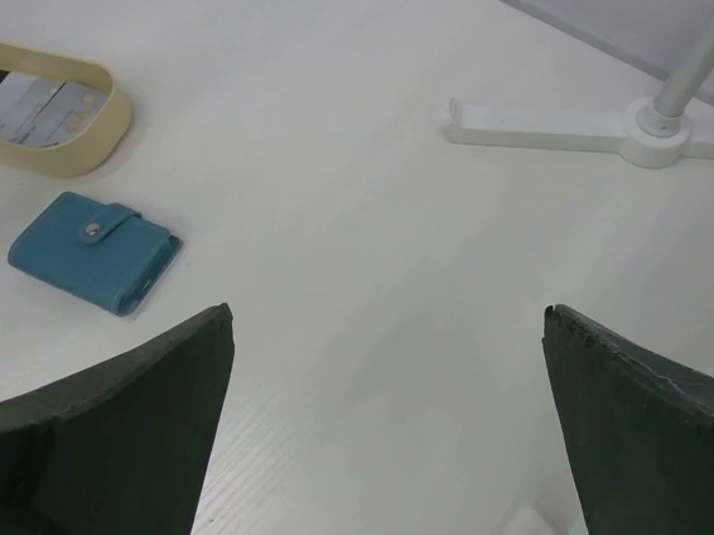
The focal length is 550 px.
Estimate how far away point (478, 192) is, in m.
0.455
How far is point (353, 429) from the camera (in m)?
0.363
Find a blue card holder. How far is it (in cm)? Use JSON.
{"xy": [92, 249], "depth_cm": 40.8}
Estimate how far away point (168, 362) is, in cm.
10.6
